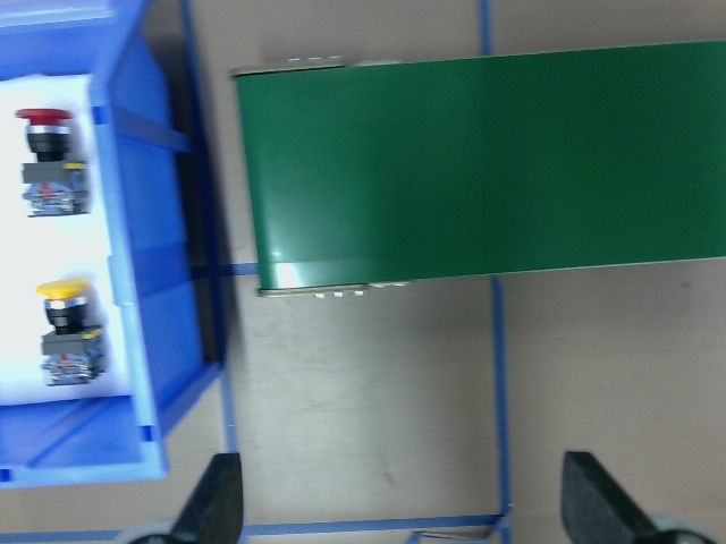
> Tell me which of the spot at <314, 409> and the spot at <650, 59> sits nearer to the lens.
the spot at <650, 59>
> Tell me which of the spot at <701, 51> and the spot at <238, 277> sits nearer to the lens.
the spot at <701, 51>
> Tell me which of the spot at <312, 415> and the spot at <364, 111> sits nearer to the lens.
the spot at <364, 111>
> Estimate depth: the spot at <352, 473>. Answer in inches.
about 18.5 inches
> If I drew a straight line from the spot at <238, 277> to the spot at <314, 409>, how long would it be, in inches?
about 5.3 inches
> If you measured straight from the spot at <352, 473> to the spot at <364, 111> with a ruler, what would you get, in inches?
about 12.2 inches
